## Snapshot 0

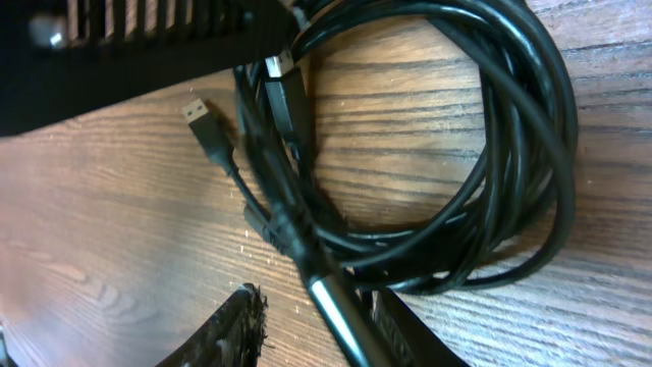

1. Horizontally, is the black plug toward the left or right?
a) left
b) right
a)
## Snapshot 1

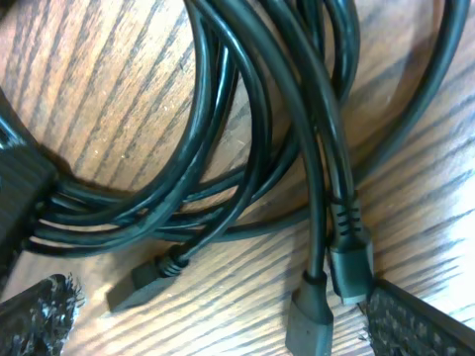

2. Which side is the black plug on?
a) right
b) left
b)
